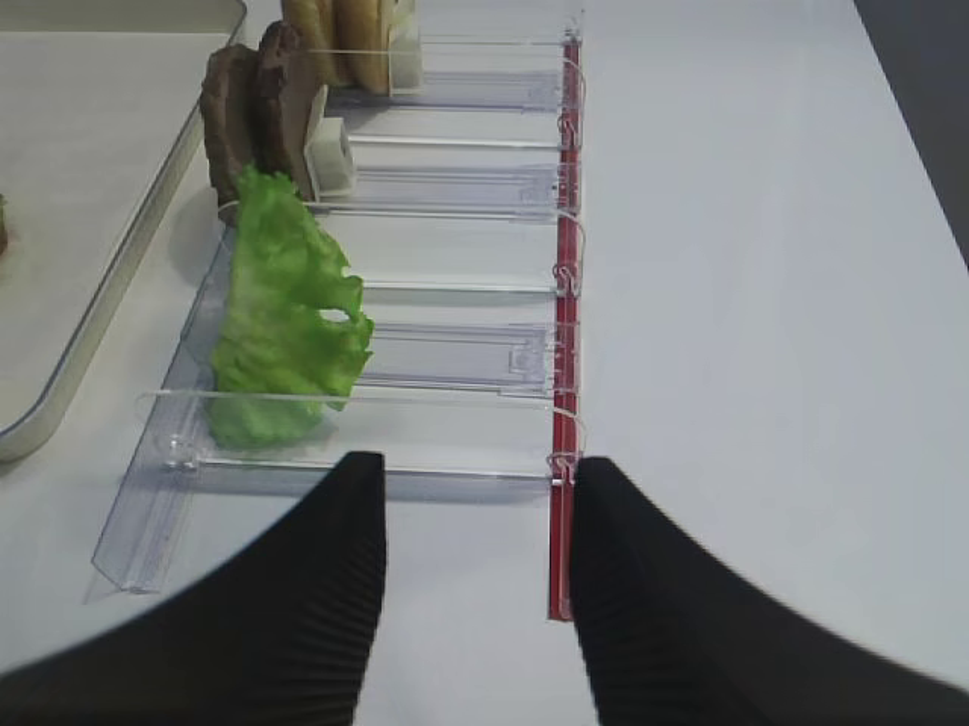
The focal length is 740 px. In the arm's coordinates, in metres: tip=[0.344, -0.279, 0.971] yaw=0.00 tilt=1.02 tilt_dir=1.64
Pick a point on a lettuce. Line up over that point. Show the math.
Lettuce: at (277, 347)
Going straight down, the gripper lands at: (530, 703)
Offset right in the image ≈ -0.097 m
Offset up in the image ≈ 0.124 m
Image right, in the arm's axes = (cos(yaw), sin(yaw)) = (cos(0.00), sin(0.00)) = (1.000, 0.000)
Image up, in the arm's axes = (-sin(yaw), cos(yaw)) = (0.000, 1.000)
Move = offset right × image right + offset up × image up = -0.097 × (1.000, 0.000) + 0.124 × (0.000, 1.000) = (-0.097, 0.124) m
New position = tip + move = (0.344, -0.279) + (-0.097, 0.124) = (0.247, -0.155) m
Distance to move = √((-0.097)² + 0.124²) = 0.157 m
Lined up to begin with (within 0.02 m)? 0.157 ≥ 0.02, so no
